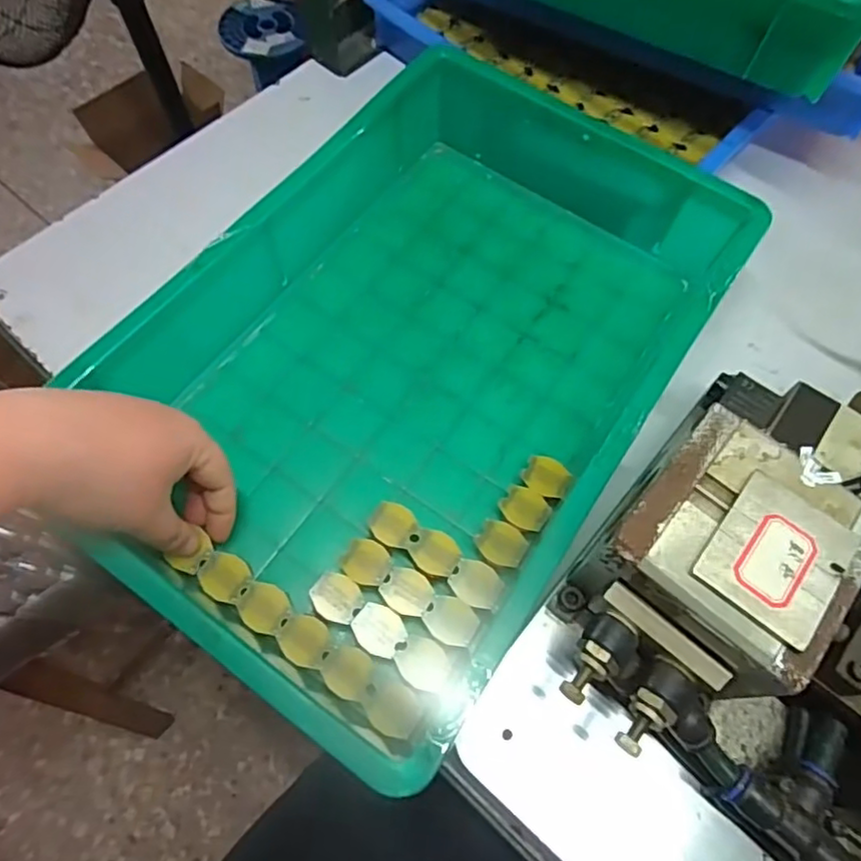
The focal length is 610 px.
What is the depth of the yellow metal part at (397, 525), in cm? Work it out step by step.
Edges: (368, 526), (419, 526)
Physical size ≈ 3.1 cm
Size in pixels = 419 − 368 = 51 px
Distance from the camera = focal length × physical size ÷ size in pixels = 610 × 3.1 ÷ 51 = 37.1 cm
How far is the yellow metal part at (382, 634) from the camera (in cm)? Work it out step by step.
Edges: (361, 608), (405, 642)
Physical size ≈ 3.2 cm
Size in pixels = √((405 − 361)² + (642 − 608)²) = 56 px
Distance from the camera = focal length × physical size ÷ size in pixels = 610 × 3.2 ÷ 56 = 34.9 cm
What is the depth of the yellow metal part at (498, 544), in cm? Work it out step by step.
Edges: (481, 531), (522, 559)
Physical size ≈ 3.1 cm
Size in pixels = √((522 − 481)² + (559 − 531)²) = 50 px
Distance from the camera = focal length × physical size ÷ size in pixels = 610 × 3.1 ÷ 50 = 37.8 cm
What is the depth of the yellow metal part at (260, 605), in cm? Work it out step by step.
Edges: (276, 586), (248, 628)
Physical size ≈ 2.9 cm
Size in pixels = √((276 − 248)² + (628 − 586)²) = 50 px
Distance from the camera = focal length × physical size ÷ size in pixels = 610 × 2.9 ÷ 50 = 35.4 cm
